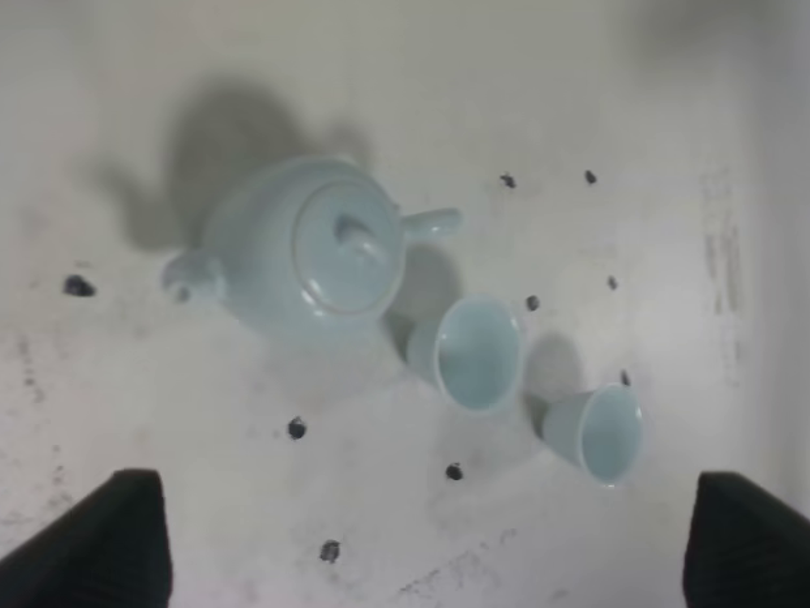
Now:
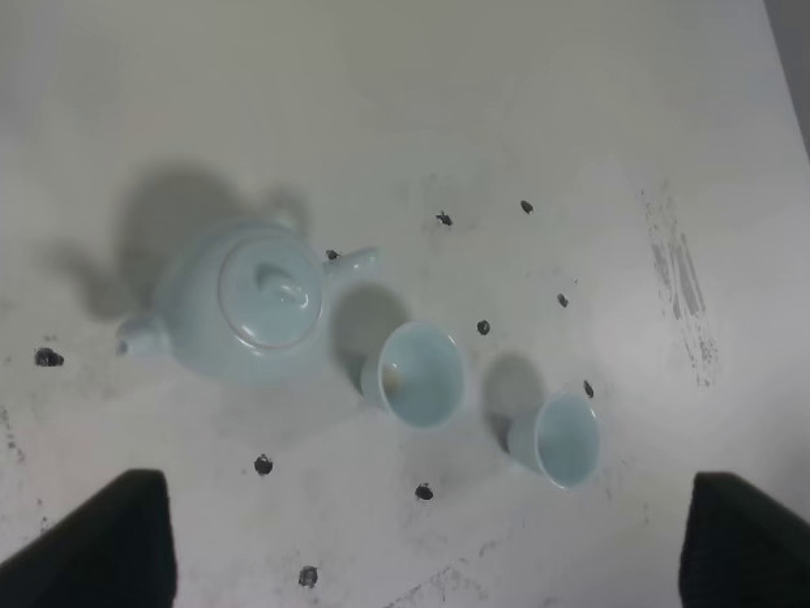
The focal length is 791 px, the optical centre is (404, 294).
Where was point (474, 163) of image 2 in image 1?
[545, 123]
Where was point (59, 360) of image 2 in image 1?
[91, 290]
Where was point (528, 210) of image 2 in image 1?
[592, 182]
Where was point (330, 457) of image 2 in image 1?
[365, 427]
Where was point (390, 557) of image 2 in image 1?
[413, 538]
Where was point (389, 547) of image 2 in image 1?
[413, 527]
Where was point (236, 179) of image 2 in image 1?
[301, 108]
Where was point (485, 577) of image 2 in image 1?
[503, 566]
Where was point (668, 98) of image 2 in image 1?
[741, 78]
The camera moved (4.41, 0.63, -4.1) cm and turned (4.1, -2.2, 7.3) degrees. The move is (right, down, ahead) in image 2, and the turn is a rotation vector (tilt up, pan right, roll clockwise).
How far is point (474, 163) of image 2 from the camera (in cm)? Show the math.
In image 1: (545, 123)
Lens distortion: small
Corrected for the turn = (545, 123) rotated by (-4.1, 2.2, -7.3) degrees = (555, 162)
Disparity in x = 555 - 474 = 81 px
Pixels from centre = 555 - 404 = 151 px
Depth = (focal length × move right - pixels from centre × move ahead) / disparity = (791 × 4.41 - 151 × (-4.1)) / 81 = (3488.31 - (-619.1)) / 81 = 4107.41 / 81 = 50.7 cm
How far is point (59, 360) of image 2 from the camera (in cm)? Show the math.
In image 1: (91, 290)
Lens distortion: small
Corrected for the turn = (91, 290) rotated by (-4.1, 2.2, -7.3) degrees = (130, 384)
Disparity in x = 130 - 59 = 71 px
Pixels from centre = 130 - 404 = -274 px
Depth = (focal length × move right - pixels from centre × move ahead) / disparity = (791 × 4.41 - (-274) × (-4.1)) / 71 = (3488.31 - 1123.4) / 71 = 2364.91 / 71 = 33.3 cm
